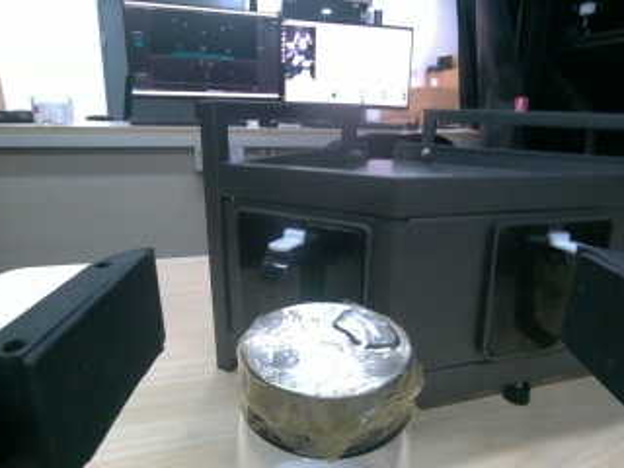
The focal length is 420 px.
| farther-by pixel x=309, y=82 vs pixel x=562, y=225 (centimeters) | 165 |
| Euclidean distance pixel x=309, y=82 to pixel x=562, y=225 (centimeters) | 179 |
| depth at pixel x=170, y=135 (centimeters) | 147 |
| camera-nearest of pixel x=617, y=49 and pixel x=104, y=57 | pixel x=617, y=49 |
